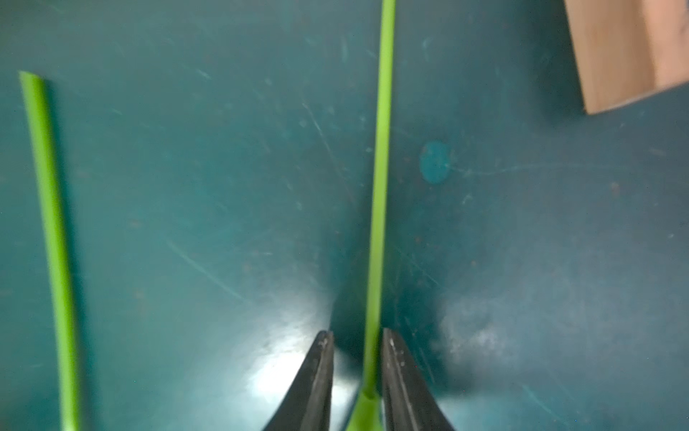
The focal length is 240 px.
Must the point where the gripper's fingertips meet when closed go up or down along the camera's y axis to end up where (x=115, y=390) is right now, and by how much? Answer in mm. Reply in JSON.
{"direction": "down", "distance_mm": 25}

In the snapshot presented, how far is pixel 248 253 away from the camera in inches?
4.05

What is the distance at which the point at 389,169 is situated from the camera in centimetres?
9.7

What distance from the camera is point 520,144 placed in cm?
9.2

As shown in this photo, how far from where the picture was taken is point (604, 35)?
78 millimetres

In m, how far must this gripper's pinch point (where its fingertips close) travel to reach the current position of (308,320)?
0.021

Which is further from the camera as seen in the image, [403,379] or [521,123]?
[521,123]

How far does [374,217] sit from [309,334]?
0.054 metres

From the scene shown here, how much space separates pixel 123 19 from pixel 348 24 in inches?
3.83

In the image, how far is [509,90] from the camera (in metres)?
0.092

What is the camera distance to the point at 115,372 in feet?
0.358

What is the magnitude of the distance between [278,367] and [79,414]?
97mm

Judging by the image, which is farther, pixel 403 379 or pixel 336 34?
pixel 336 34

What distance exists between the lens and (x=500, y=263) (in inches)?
3.72

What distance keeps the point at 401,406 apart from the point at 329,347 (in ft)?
0.108

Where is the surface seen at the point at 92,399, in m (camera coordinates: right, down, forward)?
(-0.118, 0.080, 0.110)

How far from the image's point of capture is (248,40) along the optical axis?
0.327 ft

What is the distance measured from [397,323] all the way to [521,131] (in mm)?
85

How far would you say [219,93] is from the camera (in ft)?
0.333

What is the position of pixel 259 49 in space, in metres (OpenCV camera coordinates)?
(-0.037, -0.062, 0.099)

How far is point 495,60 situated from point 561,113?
0.031 metres

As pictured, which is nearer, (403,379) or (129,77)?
(403,379)

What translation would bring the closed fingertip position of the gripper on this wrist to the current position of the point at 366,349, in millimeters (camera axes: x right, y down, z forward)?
(6, 3, 5)

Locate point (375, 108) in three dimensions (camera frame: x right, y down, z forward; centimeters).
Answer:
(1.0, -3.8, 9.6)

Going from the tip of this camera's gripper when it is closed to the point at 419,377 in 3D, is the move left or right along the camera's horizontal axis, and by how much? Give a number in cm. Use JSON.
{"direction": "right", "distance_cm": 1.9}
